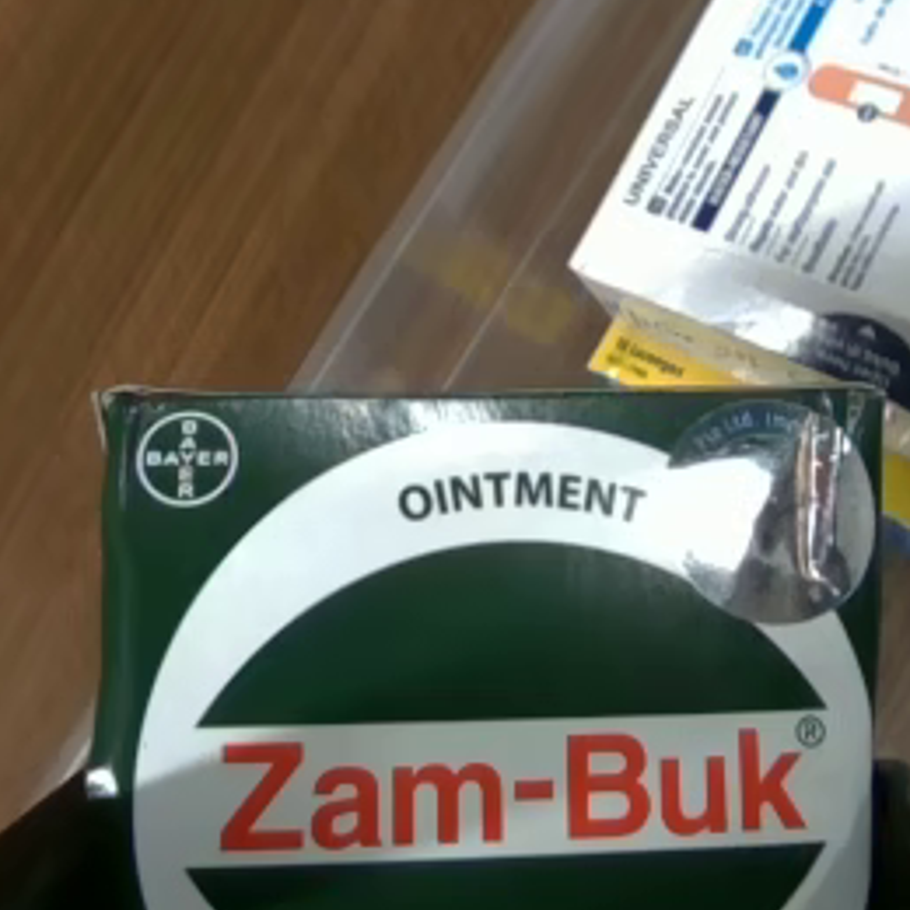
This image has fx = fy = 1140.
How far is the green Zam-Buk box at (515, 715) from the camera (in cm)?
8.4
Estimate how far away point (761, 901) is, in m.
0.08
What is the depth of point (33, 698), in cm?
31.6
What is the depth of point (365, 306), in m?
0.31
